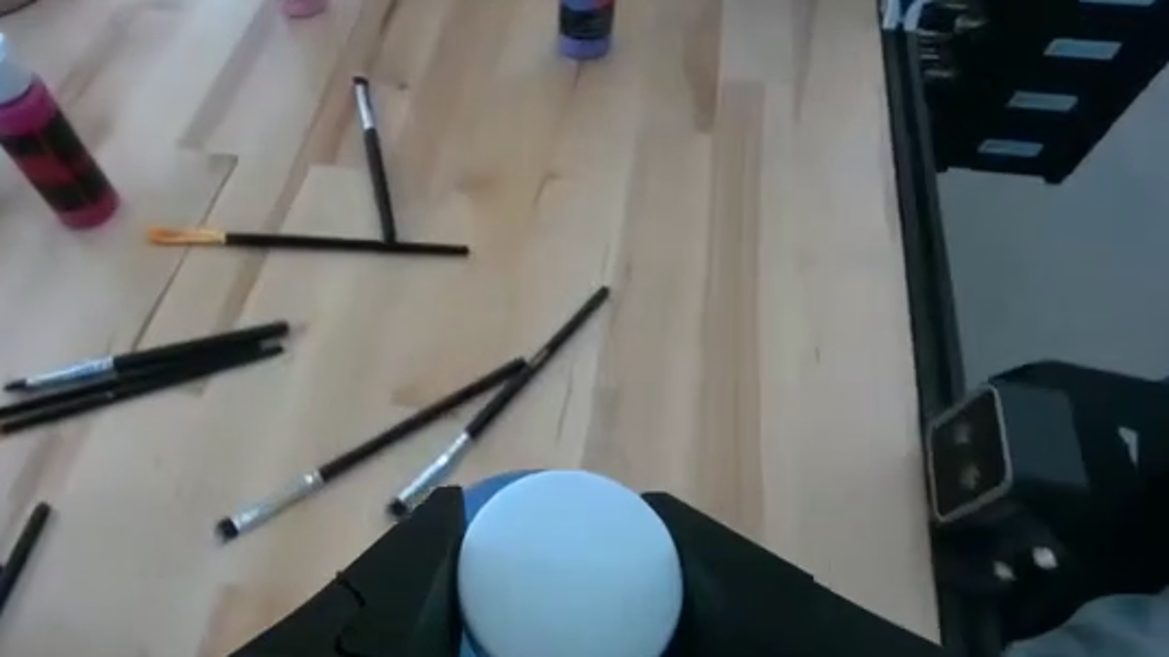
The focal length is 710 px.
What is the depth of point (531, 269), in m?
0.379
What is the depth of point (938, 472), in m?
0.287
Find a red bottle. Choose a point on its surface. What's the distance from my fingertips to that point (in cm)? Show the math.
Where the fingertips would meet: at (553, 520), depth ~ 11.0 cm
Red bottle: at (18, 114), depth ~ 33.6 cm
Ahead = object depth - fingertip depth = 33.6 - 11.0 = 22.6 cm
Right of the fingertips ~ -23.6 cm
Down from the fingertips ~ -15.5 cm
Straight-line distance = sqrt(ahead**2 + right**2 + down**2) = sqrt(22.6**2 + (-23.6)**2 + (-15.5)**2) = 36.2 cm
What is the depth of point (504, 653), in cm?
8.2
